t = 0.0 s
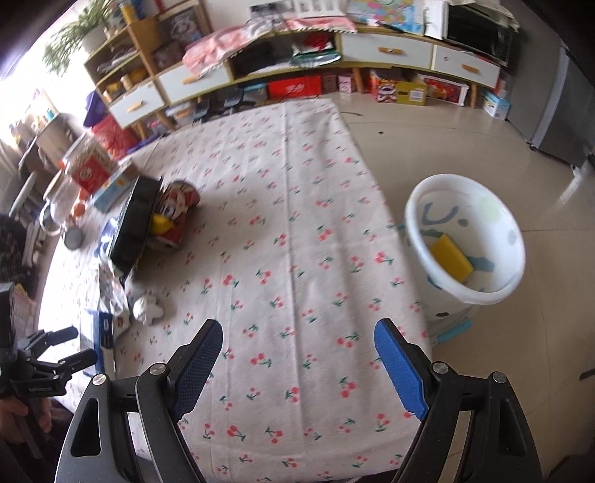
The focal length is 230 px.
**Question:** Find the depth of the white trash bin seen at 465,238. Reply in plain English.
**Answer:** 32.9 cm or so.

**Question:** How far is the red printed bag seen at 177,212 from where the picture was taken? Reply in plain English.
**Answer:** The camera is 23.6 cm from the red printed bag seen at 177,212.

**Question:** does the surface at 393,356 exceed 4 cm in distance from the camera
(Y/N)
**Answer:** Y

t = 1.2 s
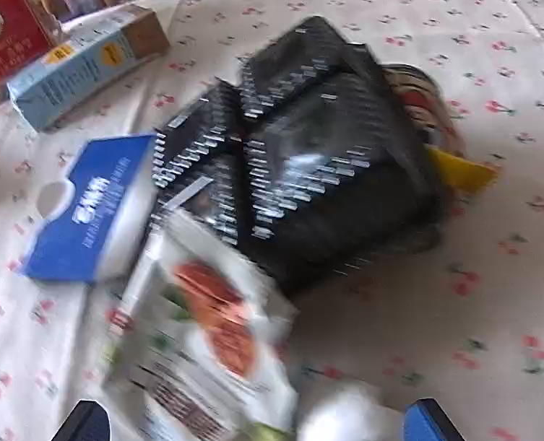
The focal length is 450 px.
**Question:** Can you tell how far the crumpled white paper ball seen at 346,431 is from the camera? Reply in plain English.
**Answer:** It's 13.5 cm away.

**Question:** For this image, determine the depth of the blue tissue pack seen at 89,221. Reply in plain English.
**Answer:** 20.0 cm from the camera.

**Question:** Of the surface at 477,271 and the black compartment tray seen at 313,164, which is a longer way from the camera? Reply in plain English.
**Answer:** The surface at 477,271.

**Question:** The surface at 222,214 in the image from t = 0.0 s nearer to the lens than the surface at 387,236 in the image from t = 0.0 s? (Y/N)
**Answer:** N

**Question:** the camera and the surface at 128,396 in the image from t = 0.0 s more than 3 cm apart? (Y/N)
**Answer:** Y

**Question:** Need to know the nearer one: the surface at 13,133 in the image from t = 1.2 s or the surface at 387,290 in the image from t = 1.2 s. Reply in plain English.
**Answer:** The surface at 387,290 in the image from t = 1.2 s is in front.

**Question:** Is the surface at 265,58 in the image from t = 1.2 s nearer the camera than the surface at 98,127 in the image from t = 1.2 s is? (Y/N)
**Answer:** Y

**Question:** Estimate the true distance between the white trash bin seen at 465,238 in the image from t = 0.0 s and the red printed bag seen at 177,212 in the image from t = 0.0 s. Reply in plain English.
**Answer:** Best guess: 44.7 cm.

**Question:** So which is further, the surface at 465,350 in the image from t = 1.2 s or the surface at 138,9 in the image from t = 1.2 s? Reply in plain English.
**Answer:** Probably the surface at 138,9 in the image from t = 1.2 s.

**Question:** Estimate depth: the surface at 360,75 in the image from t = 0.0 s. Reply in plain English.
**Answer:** Its depth is about 85.6 cm.

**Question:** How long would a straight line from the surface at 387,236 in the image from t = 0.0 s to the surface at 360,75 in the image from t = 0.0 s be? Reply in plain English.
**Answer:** My estimate is 114.3 cm.

